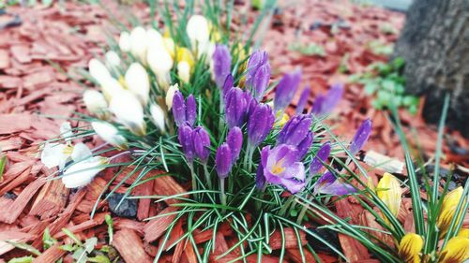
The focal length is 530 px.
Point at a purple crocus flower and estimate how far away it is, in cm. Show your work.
Pixel: (283, 168)
Endpoints: (265, 146), (301, 188)
Span in the image = √((301 - 265)² + (188 - 146)²) = 55 px
Real span ≈ 4.7 cm
Depth = focal length · real span / span in the image = 530 · 4.7 / 55 = 45.3 cm
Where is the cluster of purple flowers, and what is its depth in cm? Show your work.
Pixel: (261, 127)
Endpoints: (176, 92), (355, 153)
Span in the image = √((355 - 176)² + (153 - 92)²) = 189 px
Real span ≈ 16.4 cm
Depth = focal length · real span / span in the image = 530 · 16.4 / 189 = 46.0 cm
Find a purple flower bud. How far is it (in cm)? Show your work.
Pixel: (260, 124)
Endpoints: (253, 146), (264, 104)
Span in the image = √((264 - 253)² + (146 - 104)²) = 43 px
Real span ≈ 3.8 cm
Depth = focal length · real span / span in the image = 530 · 3.8 / 43 = 46.8 cm
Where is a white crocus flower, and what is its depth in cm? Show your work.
Pixel: (63, 154)
Endpoints: (40, 157), (90, 151)
Span in the image = √((90 - 40)² + (157 - 151)²) = 50 px
Real span ≈ 5.1 cm
Depth = focal length · real span / span in the image = 530 · 5.1 / 50 = 54.1 cm
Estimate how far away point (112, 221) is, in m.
0.52
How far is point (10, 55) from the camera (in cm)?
80.2
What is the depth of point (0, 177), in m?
0.54
